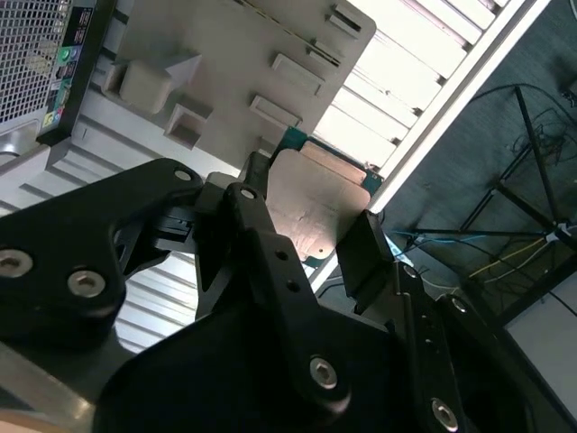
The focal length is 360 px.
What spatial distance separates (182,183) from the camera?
0.10m

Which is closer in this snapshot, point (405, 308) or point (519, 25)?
point (405, 308)

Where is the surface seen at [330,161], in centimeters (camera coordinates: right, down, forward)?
(1.6, -2.0, 13.6)

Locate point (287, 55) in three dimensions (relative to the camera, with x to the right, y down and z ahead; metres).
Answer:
(0.000, -0.163, 0.364)

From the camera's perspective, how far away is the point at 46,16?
27.5cm

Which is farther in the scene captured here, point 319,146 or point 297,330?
point 319,146

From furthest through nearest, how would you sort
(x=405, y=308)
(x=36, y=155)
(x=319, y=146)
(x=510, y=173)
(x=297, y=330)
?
(x=510, y=173) → (x=36, y=155) → (x=319, y=146) → (x=405, y=308) → (x=297, y=330)

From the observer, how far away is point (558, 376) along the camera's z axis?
1.10 m

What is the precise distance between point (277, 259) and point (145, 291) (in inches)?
19.47

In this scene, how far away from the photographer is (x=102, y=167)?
0.43m

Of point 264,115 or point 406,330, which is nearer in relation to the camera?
point 406,330

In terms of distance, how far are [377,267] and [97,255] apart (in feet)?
0.30

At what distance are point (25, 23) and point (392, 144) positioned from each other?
359 mm

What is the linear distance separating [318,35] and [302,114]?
7.9 centimetres

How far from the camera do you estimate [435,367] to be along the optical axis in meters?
0.08

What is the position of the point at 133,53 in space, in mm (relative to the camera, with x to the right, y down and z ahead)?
(-157, -165, 363)

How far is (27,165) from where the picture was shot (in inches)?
12.87

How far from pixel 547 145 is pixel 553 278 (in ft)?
1.57

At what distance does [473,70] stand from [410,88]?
0.07m

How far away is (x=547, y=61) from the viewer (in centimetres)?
116.0

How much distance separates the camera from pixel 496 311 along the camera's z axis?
1.65 m

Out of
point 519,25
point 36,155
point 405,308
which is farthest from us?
point 519,25

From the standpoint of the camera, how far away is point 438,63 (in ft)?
1.25
